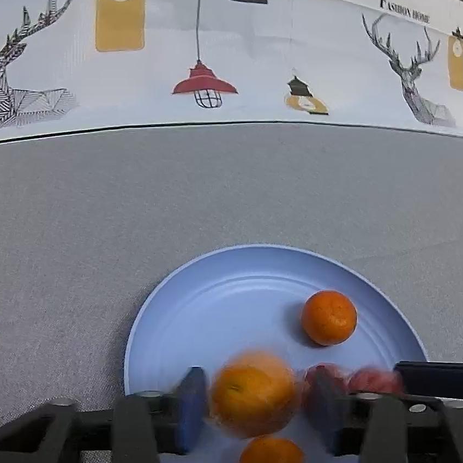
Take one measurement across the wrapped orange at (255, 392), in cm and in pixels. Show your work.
Actual span: about 3.4 cm
Edges: (231, 432), (277, 357)
Span in the image = sqrt((277 - 231)^2 + (432 - 357)^2) = 88 px
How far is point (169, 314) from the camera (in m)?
0.250
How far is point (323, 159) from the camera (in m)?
0.436
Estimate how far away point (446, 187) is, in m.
0.481
